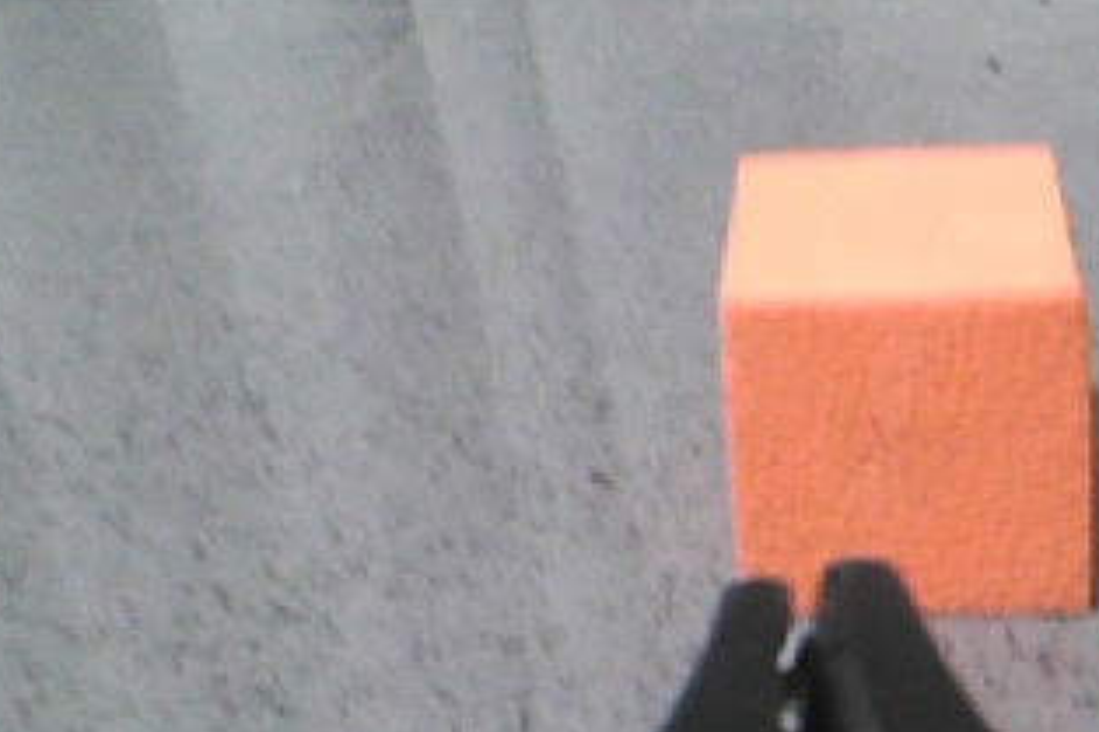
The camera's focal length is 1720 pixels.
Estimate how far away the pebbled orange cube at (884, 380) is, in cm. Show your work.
Real size ≈ 5.8 cm
Edge pixels: (726, 380), (1090, 380)
Size in the image = 1090 - 726 = 364 px
Depth = focal length × real size / size in the image = 1720 × 5.8 / 364 = 27.4 cm
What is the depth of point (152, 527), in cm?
32.9
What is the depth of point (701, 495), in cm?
33.0
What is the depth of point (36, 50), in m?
0.622
